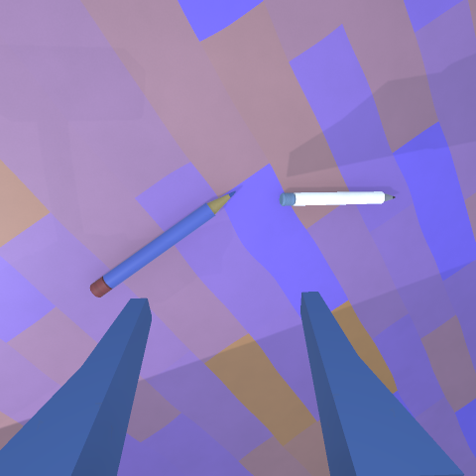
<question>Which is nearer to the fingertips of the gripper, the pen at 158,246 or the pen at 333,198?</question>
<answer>the pen at 158,246</answer>
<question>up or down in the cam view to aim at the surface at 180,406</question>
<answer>down</answer>
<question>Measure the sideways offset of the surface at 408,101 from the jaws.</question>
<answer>12.8 cm right</answer>
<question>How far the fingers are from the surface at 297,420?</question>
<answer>roughly 25.1 cm</answer>
